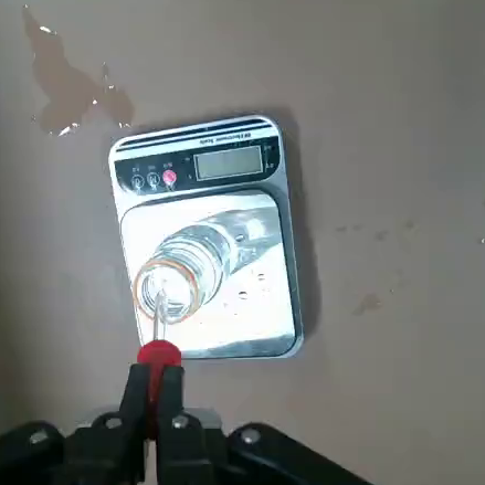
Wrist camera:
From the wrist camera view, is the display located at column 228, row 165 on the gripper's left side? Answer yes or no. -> no
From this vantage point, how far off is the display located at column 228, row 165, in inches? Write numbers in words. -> fourteen inches
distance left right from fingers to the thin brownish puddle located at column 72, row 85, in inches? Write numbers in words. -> four inches left
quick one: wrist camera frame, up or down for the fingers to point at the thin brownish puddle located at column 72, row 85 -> up
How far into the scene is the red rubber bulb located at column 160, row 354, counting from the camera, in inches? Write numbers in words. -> six inches
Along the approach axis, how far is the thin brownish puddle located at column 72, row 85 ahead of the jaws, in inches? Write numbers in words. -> ten inches
